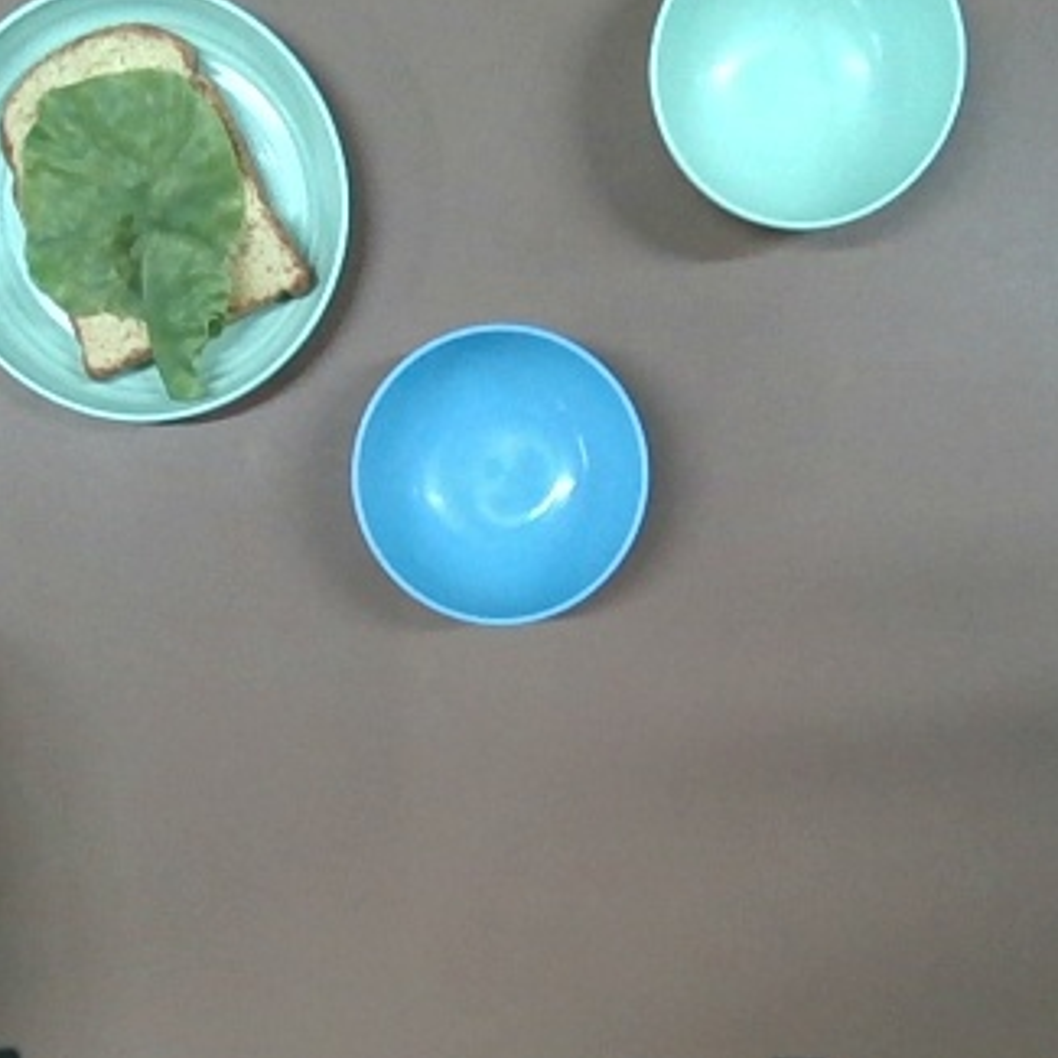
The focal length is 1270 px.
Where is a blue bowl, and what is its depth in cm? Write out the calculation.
Position in the image: (499, 460)
Edges: (499, 327), (499, 623)
Span in pixels = 623 − 327 = 296 px
Real span ≈ 13.6 cm
Depth = focal length × real span ÷ span in pixels = 1270 × 13.6 ÷ 296 = 58.4 cm
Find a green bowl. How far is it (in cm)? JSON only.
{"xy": [808, 34], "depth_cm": 57.3}
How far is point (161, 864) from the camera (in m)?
0.666
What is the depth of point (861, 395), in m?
0.616
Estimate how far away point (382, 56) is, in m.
0.594
